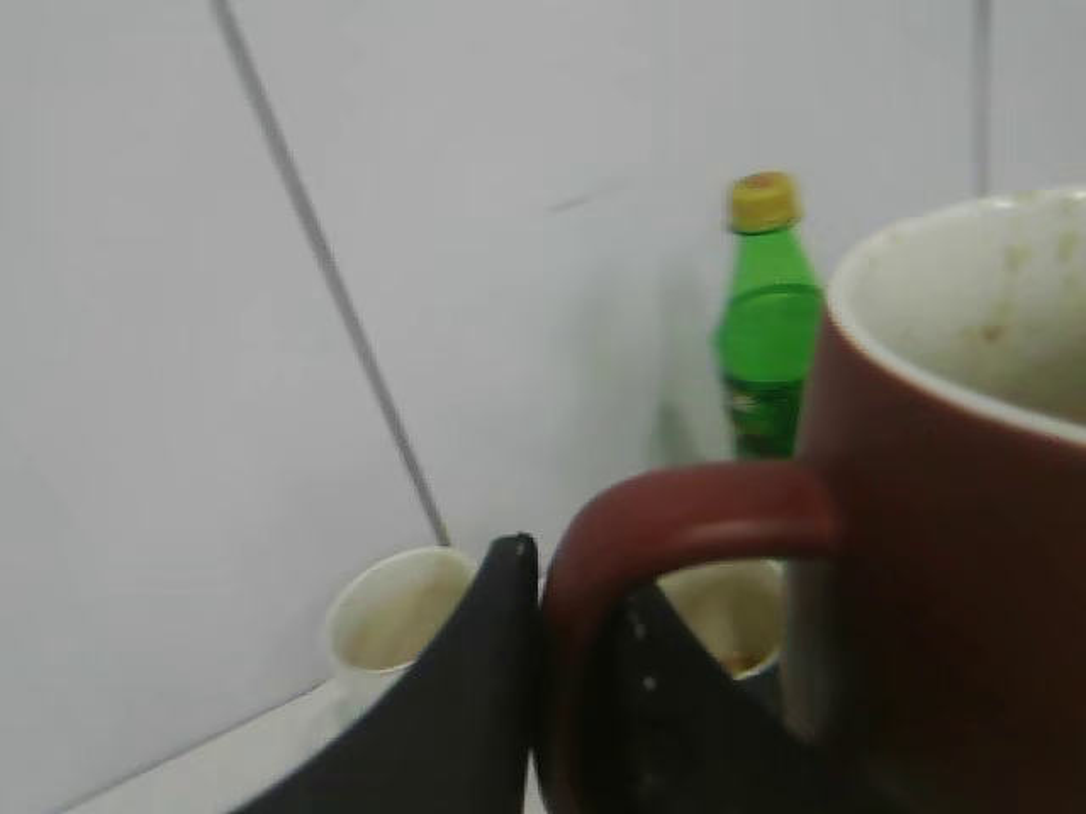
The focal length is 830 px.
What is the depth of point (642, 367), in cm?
49.6
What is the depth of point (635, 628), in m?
0.090
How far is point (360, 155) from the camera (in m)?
0.394
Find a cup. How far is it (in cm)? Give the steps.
Position in the image: (382, 619)
Endpoints: (333, 678), (443, 548)
Apparent span = sqrt((443 - 333)^2 + (678 - 548)^2) = 170 px
Actual span: about 8.2 cm
Depth = focal length * actual span / apparent span = 830 * 8.2 / 170 = 40.0 cm
